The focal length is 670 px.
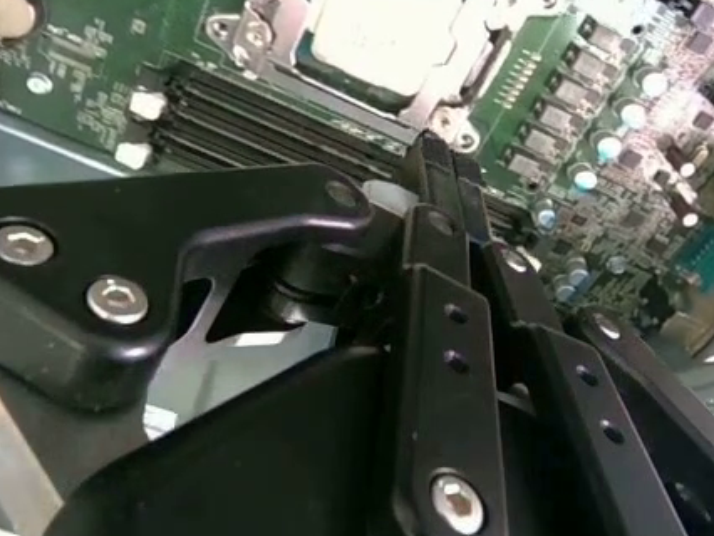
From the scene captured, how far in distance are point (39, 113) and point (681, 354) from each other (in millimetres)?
259

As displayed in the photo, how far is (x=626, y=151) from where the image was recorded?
9.36 inches

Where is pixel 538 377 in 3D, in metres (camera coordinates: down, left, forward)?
(0.015, -0.025, 0.093)

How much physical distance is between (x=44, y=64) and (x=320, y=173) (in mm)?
166

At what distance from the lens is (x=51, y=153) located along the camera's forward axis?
0.24 meters

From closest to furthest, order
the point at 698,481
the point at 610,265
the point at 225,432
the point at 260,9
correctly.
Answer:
the point at 225,432 < the point at 698,481 < the point at 260,9 < the point at 610,265

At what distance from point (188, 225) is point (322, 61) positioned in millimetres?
143

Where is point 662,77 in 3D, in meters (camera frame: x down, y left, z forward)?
(-0.063, -0.102, 0.213)

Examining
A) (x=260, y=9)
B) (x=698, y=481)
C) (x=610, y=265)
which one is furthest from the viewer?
(x=610, y=265)

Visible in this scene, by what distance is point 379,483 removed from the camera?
6.7cm

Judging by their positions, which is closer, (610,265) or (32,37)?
(32,37)

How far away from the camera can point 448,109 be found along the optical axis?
0.23 metres

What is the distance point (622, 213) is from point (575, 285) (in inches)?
1.45

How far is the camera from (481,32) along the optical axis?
0.684ft

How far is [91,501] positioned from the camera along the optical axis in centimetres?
5.8

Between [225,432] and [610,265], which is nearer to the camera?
[225,432]

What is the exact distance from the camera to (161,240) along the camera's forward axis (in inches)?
3.30

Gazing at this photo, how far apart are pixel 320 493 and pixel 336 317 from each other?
48mm

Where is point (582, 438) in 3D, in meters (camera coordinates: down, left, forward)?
(0.020, -0.027, 0.080)

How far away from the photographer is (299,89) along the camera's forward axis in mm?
229

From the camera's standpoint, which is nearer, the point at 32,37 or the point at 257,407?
the point at 257,407

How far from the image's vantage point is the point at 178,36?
0.730 ft
